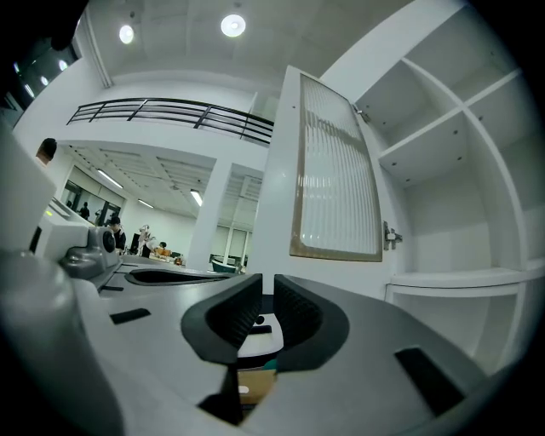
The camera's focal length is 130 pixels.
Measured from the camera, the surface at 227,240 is 551.1 centimeters away.
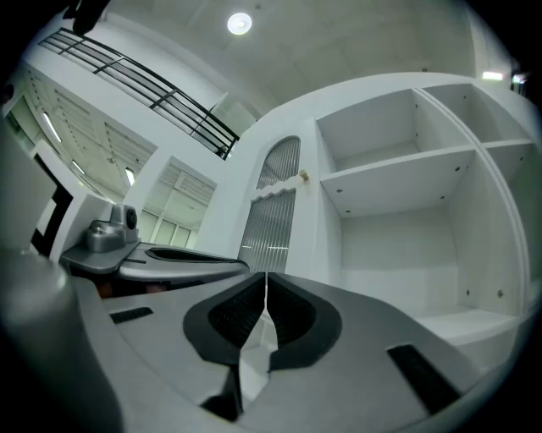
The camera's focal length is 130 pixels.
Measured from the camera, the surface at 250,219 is 41.0 centimeters away.
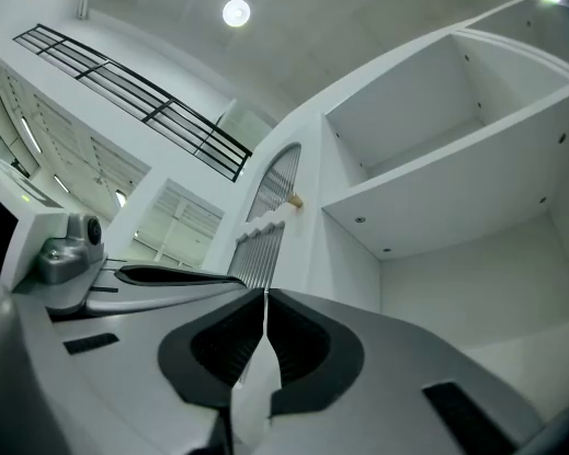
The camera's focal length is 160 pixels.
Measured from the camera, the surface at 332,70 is 262.9 centimeters away.
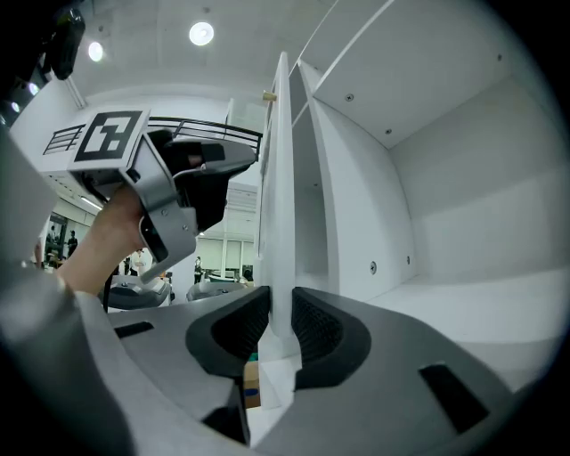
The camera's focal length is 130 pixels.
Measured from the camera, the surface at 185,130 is 178.5 centimeters away.
